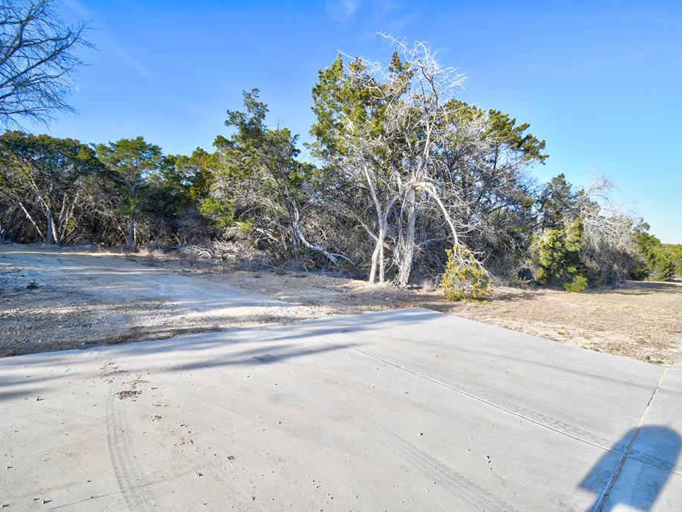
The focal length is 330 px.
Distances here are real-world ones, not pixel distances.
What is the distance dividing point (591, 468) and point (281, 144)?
13321 millimetres

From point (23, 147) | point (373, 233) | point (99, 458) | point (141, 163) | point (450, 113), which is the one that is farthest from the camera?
point (141, 163)

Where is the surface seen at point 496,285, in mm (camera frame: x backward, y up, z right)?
(-12614, -1132, 5944)

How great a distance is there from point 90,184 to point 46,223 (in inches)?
275

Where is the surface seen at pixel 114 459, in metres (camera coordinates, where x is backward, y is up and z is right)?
(-2.20, -1.33, -1.48)

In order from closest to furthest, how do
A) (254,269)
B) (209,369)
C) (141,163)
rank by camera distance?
(209,369) → (254,269) → (141,163)

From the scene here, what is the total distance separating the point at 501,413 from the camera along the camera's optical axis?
119 inches

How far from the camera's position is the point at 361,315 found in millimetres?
6848

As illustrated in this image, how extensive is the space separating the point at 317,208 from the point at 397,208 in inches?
155

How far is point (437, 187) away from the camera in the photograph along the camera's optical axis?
1022 cm

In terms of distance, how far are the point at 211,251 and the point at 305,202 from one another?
6266mm

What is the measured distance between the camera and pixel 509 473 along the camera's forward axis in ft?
7.33

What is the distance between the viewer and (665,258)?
63.3 feet

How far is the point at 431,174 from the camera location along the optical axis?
11.3 m

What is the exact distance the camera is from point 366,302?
845 centimetres

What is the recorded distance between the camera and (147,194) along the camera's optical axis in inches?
762

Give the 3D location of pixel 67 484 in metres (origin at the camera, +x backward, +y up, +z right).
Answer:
(-1.96, -1.33, -1.59)

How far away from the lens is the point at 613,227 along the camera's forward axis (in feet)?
45.0

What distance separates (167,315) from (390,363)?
4147mm

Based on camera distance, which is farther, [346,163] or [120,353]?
[346,163]

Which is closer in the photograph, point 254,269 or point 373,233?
point 373,233

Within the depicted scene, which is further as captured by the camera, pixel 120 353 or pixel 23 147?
pixel 23 147

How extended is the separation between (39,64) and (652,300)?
18870 mm
